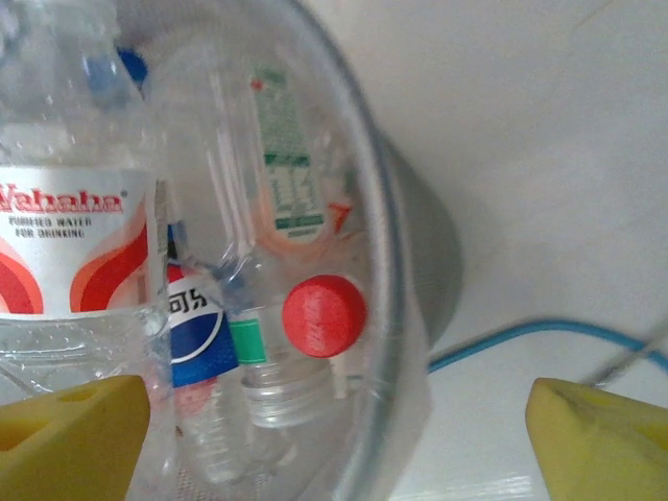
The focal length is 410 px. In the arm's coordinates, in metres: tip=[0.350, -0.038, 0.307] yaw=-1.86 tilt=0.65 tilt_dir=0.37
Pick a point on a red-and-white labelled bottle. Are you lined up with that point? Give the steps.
Red-and-white labelled bottle: at (74, 251)
Spot straight below the gripper: (364, 378)
Offset right in the picture: about -0.090 m
Offset up in the picture: about 0.034 m
Picture right, in the arm's axes = (cos(yaw), sin(yaw)) = (cos(-1.86), sin(-1.86)) = (-0.285, -0.958)
Picture up, in the arm's axes = (-sin(yaw), cos(yaw)) = (0.958, -0.285)
Move = offset right * picture right + offset up * picture up = -0.090 * (-0.285, -0.958) + 0.034 * (0.958, -0.285) = (0.058, 0.077) m
Goal = tip + move = (0.350, -0.038) + (0.058, 0.077) = (0.408, 0.039) m
Distance to move = sqrt(0.058^2 + 0.077^2) = 0.096 m
Lined up (within 0.02 m)? 0.096 >= 0.02, so no
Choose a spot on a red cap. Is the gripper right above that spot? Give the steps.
Red cap: at (324, 316)
Spot straight below the gripper: (364, 378)
Offset right in the picture: about -0.026 m
Offset up in the picture: about 0.011 m
Picture right, in the arm's axes = (cos(yaw), sin(yaw)) = (cos(-1.86), sin(-1.86)) = (-0.285, -0.958)
Picture up, in the arm's axes = (-sin(yaw), cos(yaw)) = (0.958, -0.285)
Move = offset right * picture right + offset up * picture up = -0.026 * (-0.285, -0.958) + 0.011 * (0.958, -0.285) = (0.018, 0.022) m
Goal = tip + move = (0.350, -0.038) + (0.018, 0.022) = (0.368, -0.016) m
Distance to move = sqrt(0.018^2 + 0.022^2) = 0.028 m
Lined up (within 0.02 m)? 0.028 >= 0.02, so no
